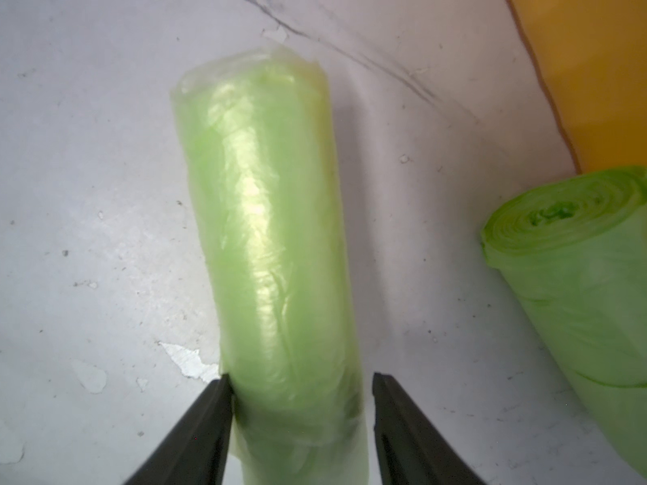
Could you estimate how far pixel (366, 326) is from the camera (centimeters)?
13.4 cm
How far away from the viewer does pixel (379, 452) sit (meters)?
0.096 m
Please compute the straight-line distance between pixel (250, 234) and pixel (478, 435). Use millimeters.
158 mm
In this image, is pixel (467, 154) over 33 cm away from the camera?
no
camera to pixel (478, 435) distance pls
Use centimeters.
15.1 cm
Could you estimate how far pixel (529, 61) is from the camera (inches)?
5.4 in
